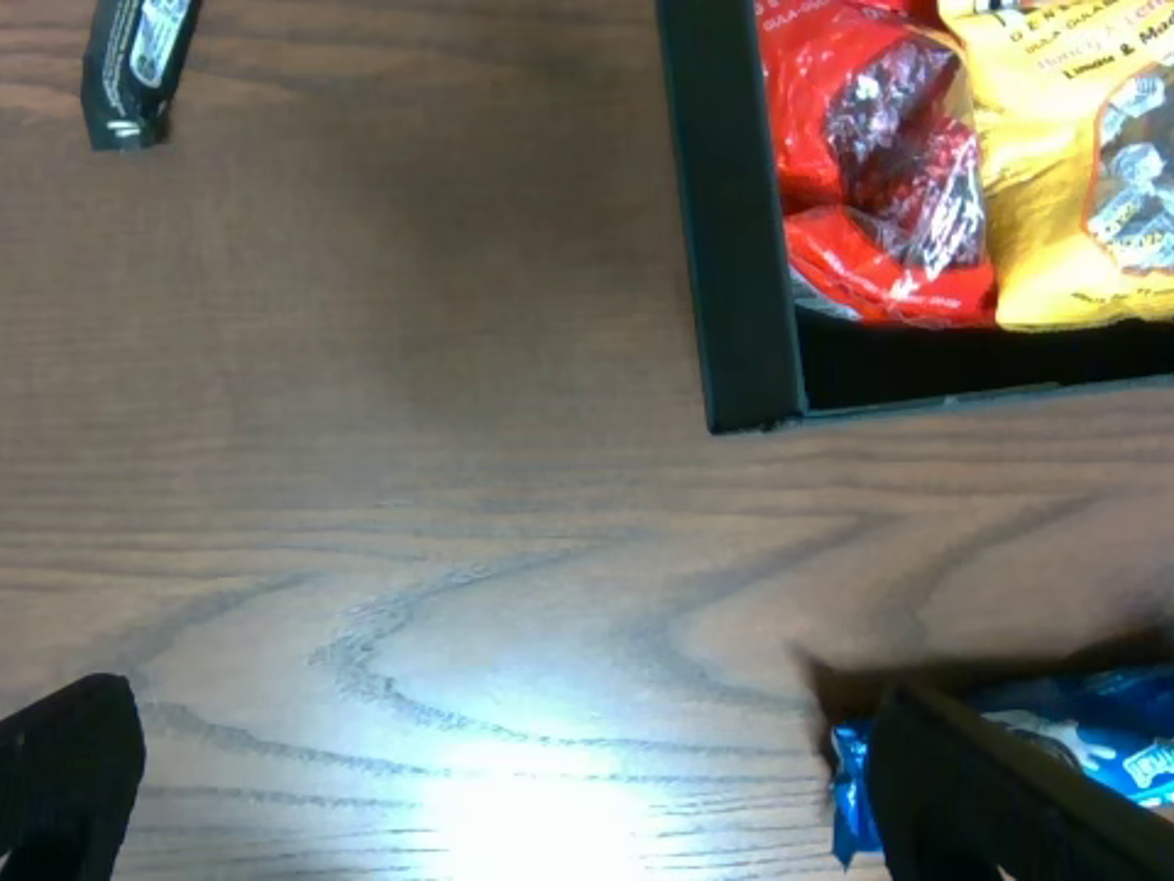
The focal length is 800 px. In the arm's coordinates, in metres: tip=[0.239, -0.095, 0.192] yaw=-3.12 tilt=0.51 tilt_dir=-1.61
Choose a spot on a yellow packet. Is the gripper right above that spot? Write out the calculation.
Yellow packet: at (1123, 241)
Going straight down, the gripper lands at: (475, 563)
Error right in the picture ≈ 0.194 m
Error up in the picture ≈ 0.105 m
Picture right, in the arm's axes = (cos(yaw), sin(yaw)) = (cos(-3.12), sin(-3.12)) = (-1.000, -0.022)
Picture up, in the arm's axes = (-sin(yaw), cos(yaw)) = (0.022, -1.000)
Move = error right * picture right + error up * picture up = 0.194 * (-1.000, -0.022) + 0.105 * (0.022, -1.000) = (-0.192, -0.109) m
Goal = tip + move = (0.239, -0.095) + (-0.192, -0.109) = (0.047, -0.204) m
Length of the move = sqrt((-0.192)^2 + (-0.109)^2) = 0.221 m
Lined up (within 0.02 m)? 0.221 >= 0.02, so no
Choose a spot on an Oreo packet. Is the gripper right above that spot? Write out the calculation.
Oreo packet: at (135, 94)
Going straight down, the gripper lands at: (475, 563)
Error right in the picture ≈ -0.123 m
Error up in the picture ≈ 0.168 m
Picture right, in the arm's axes = (cos(yaw), sin(yaw)) = (cos(-3.12), sin(-3.12)) = (-1.000, -0.022)
Picture up, in the arm's axes = (-sin(yaw), cos(yaw)) = (0.022, -1.000)
Move = error right * picture right + error up * picture up = -0.123 * (-1.000, -0.022) + 0.168 * (0.022, -1.000) = (0.127, -0.165) m
Goal = tip + move = (0.239, -0.095) + (0.127, -0.165) = (0.366, -0.260) m
Length of the move = sqrt(0.127^2 + (-0.165)^2) = 0.208 m
Lined up (within 0.02 m)? 0.208 >= 0.02, so no
